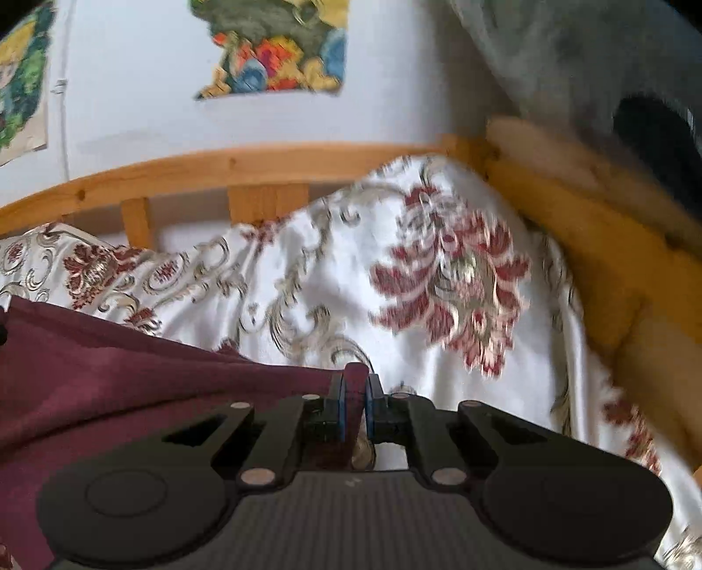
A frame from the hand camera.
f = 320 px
> pixel (543, 320) or pixel (278, 113) nearer to camera
Use a full sentence.
Of the two, pixel (543, 320) and pixel (278, 113), the one nearest the camera is pixel (543, 320).
> Compute the norm of the vector from pixel (545, 188) to the wooden side rail seen at (592, 246). Use a full sentence.
The Euclidean distance from pixel (545, 188) to the wooden side rail seen at (592, 246) measures 0.103 meters.
> Camera distance of pixel (363, 78)? Use a full sentence.
The estimated depth of pixel (363, 78) from the camera is 0.442 meters.
> Depth to the wooden side rail seen at (592, 246), please. Use a full sentence.
By my estimate, the wooden side rail seen at (592, 246) is 0.253 meters from the camera.
> What is the depth value of pixel (545, 188)? Use a full sentence.
The camera sees pixel (545, 188) at a depth of 0.318 meters.
> From where this photo was taken, how far away is pixel (572, 175)? Use a full sentence.
In this image, the depth of pixel (572, 175) is roughly 0.290 meters.
> Estimate the camera's range to pixel (214, 77). Use a full sentence.
Pixel (214, 77) is at a depth of 0.403 meters.
> So how far away from us is pixel (439, 440) in this picture? Use a full sentence.
In camera coordinates, pixel (439, 440) has a depth of 0.068 meters.
